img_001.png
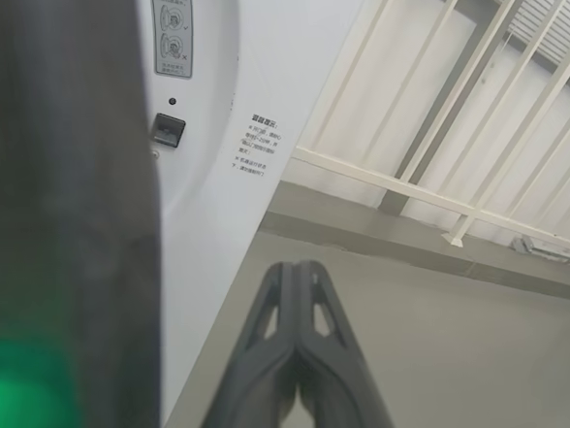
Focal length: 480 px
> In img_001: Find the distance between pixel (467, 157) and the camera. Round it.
1.5 m
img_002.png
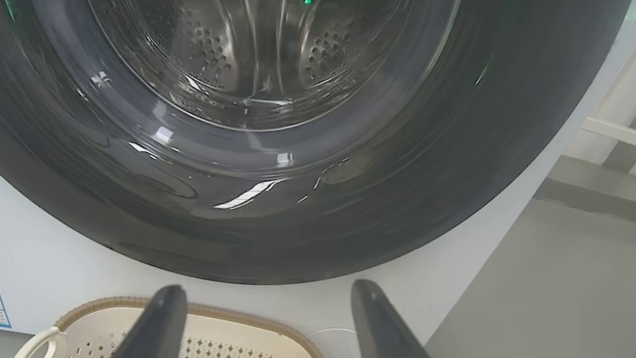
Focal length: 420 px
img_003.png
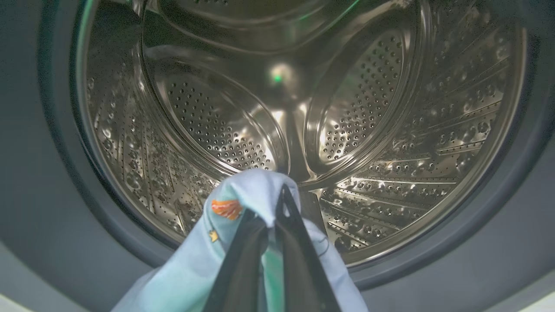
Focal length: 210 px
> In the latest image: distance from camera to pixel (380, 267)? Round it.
0.2 m
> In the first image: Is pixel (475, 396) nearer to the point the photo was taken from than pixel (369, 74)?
yes
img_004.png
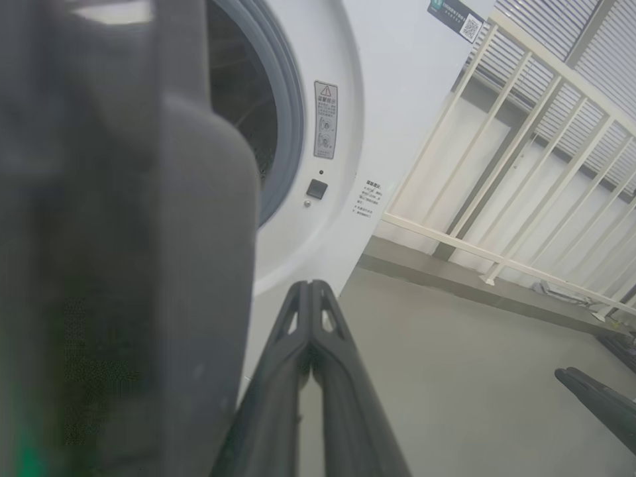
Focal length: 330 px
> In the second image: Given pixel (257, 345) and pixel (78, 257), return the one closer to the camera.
pixel (78, 257)
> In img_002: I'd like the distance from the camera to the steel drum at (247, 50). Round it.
0.4 m
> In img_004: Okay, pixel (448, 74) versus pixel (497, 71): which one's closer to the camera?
pixel (448, 74)
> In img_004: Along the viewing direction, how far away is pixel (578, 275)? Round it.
1.7 m
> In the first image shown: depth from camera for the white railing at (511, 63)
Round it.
1.4 m
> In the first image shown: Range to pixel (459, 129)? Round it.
1.4 m
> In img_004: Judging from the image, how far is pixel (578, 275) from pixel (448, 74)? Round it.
1.9 m
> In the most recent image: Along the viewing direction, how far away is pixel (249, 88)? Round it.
0.3 m
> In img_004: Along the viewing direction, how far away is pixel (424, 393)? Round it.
0.8 m
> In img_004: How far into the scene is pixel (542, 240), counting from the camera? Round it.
1.6 m
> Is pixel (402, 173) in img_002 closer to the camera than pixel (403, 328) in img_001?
yes
